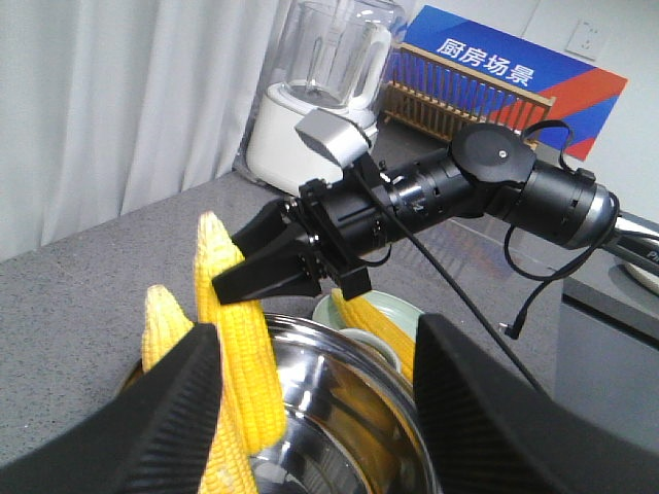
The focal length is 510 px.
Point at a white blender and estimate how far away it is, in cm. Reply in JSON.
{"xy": [335, 45], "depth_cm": 86.4}
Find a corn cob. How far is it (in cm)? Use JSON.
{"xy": [357, 313], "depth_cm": 63.6}
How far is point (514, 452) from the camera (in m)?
0.067
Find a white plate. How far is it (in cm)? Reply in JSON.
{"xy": [394, 308], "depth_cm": 70.9}
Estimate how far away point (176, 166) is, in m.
0.820
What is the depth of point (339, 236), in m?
0.346
